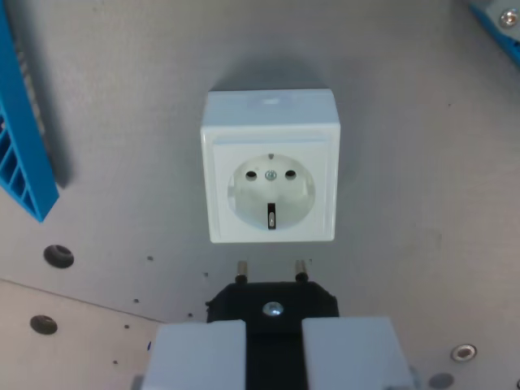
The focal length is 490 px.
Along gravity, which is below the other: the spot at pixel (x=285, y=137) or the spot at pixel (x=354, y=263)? The spot at pixel (x=354, y=263)
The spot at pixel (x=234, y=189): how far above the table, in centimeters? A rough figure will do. ~4 centimetres
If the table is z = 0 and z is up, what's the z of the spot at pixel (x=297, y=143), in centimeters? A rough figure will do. ~5 centimetres
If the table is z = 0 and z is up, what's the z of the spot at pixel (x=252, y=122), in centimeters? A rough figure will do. ~4 centimetres
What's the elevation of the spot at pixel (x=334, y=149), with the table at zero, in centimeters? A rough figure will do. ~5 centimetres
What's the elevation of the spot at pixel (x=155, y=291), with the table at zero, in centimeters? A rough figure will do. ~0 centimetres
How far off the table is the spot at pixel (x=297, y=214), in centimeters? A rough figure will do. ~4 centimetres
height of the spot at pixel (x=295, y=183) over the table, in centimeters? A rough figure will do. ~3 centimetres
